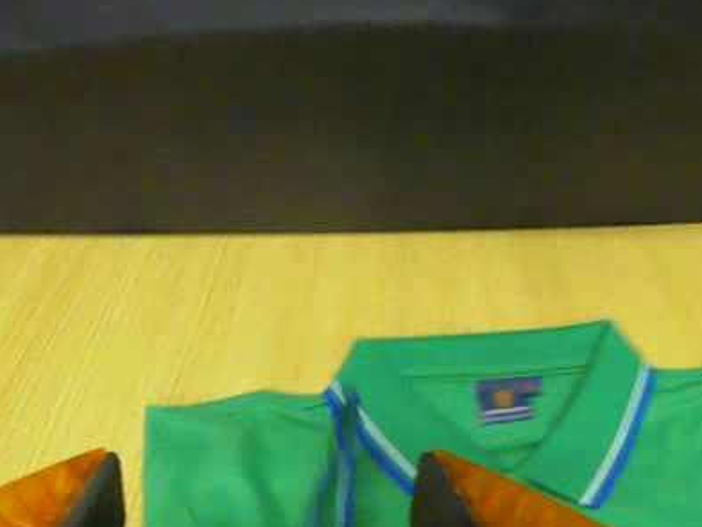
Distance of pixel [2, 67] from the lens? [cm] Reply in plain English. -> Pixel [2, 67] is at a depth of 31.9 cm.
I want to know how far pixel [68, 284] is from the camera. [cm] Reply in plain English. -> Pixel [68, 284] lies at roughly 40.7 cm from the camera.
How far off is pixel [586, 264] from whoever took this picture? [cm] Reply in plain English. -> From where the picture was taken, pixel [586, 264] is about 43.1 cm away.
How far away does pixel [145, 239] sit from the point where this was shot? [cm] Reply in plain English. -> The camera sees pixel [145, 239] at a depth of 44.8 cm.
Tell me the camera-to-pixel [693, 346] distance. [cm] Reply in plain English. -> From the viewpoint of this photo, pixel [693, 346] is 37.1 cm away.
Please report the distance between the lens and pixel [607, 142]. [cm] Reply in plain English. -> Pixel [607, 142] lies at roughly 39.3 cm from the camera.
